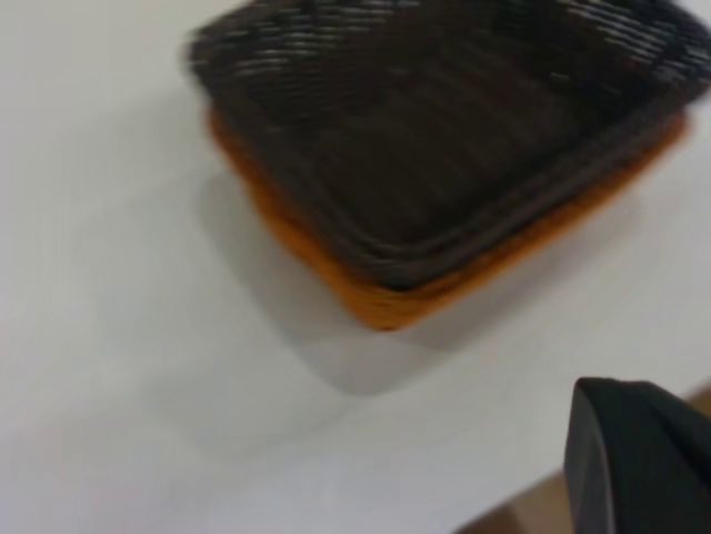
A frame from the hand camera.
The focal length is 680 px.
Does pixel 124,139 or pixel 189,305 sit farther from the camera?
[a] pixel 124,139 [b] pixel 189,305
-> a
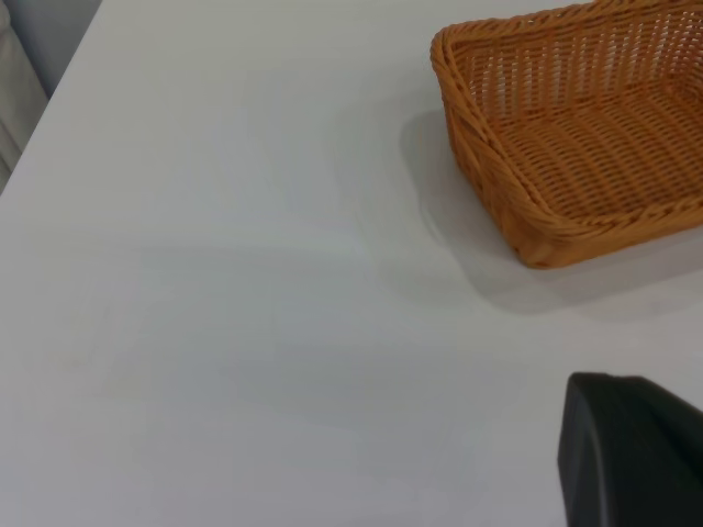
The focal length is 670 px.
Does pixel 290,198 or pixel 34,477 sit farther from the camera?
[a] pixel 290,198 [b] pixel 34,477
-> a
